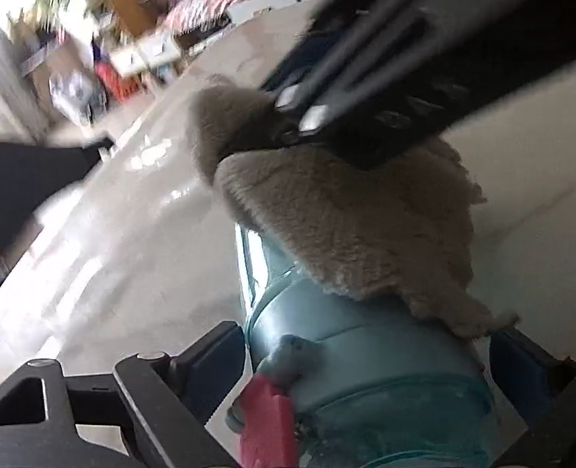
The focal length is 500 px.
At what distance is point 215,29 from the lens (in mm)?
2727

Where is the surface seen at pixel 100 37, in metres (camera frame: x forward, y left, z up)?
(3.237, 1.391, 1.380)

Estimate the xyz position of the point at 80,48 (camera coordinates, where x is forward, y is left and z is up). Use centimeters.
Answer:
(362.8, 173.0, 146.8)

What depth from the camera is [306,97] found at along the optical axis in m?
0.133

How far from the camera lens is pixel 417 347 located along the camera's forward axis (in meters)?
0.114

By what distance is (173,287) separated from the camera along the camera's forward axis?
1.248 feet

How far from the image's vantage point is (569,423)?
6.9 centimetres

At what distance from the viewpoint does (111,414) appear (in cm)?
9.9

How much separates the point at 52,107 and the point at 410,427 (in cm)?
474.3

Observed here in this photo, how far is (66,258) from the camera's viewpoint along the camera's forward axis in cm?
53.6

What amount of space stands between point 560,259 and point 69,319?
41.2cm

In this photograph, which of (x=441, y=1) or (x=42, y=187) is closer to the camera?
(x=441, y=1)

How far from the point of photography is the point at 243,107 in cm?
14.5

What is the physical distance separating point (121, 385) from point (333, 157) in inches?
3.05

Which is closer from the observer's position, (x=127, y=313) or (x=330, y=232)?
(x=330, y=232)

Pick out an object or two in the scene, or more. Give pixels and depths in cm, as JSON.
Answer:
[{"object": "pink strap", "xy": [266, 429], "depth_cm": 10.6}, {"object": "teal plastic bottle", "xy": [363, 354], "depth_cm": 11.4}, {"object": "grey-brown cloth", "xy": [355, 220], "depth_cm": 12.9}, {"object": "marble table", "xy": [107, 234], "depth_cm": 51.4}]

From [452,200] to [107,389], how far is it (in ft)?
0.365
